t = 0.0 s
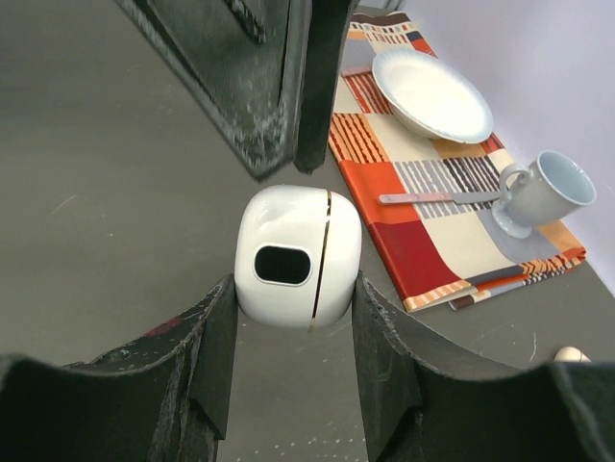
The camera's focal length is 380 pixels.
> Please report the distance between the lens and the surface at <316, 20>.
16.4 cm
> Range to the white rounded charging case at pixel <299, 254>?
12.7 cm
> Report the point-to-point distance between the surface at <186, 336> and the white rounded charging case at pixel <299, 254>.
5.1 cm
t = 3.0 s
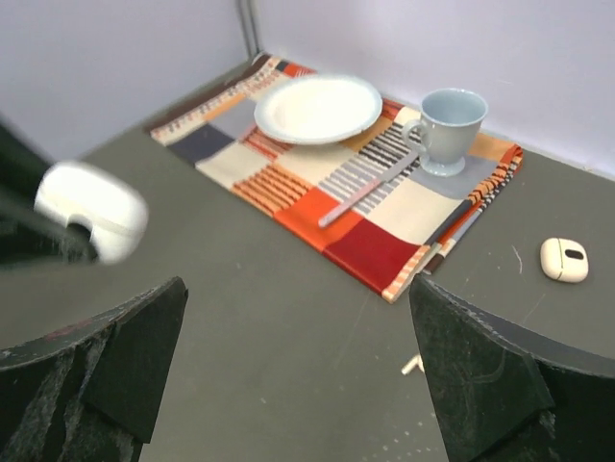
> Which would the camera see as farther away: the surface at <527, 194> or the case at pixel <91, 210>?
the surface at <527, 194>
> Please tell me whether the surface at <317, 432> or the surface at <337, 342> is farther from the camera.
the surface at <337, 342>
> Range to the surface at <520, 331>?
9.3 cm
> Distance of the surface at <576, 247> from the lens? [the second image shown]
42.0 cm
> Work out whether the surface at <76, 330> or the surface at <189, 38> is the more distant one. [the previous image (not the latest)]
the surface at <76, 330>
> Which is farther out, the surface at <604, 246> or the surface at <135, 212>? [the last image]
the surface at <604, 246>
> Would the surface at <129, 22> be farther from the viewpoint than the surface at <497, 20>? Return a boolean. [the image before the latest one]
false
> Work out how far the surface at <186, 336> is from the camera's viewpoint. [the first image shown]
8.7 cm
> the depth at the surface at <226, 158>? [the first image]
41.9 cm
